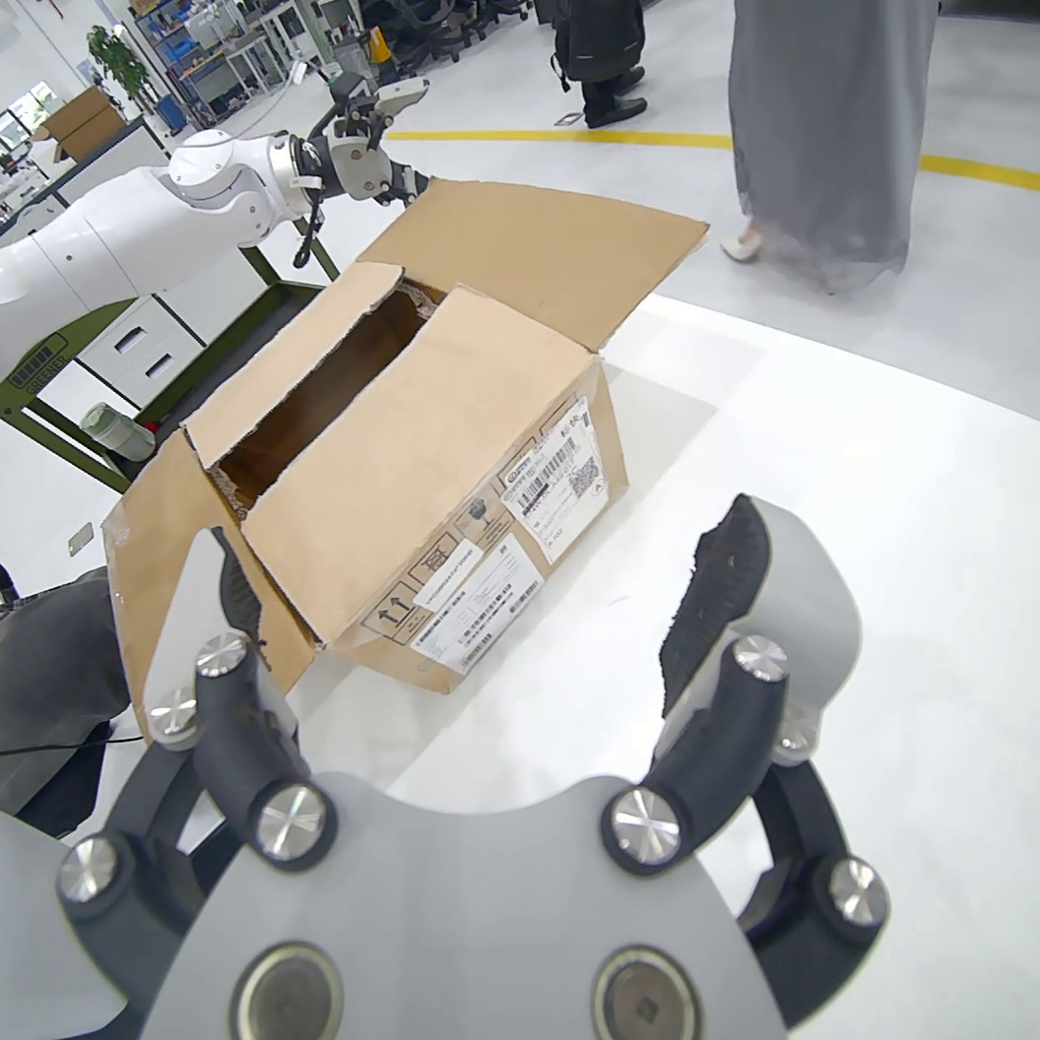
* **estimated width of the box at column 428, row 442:** 0.346m
* **the green metal cart at column 43, row 365 camera depth:** 0.711m
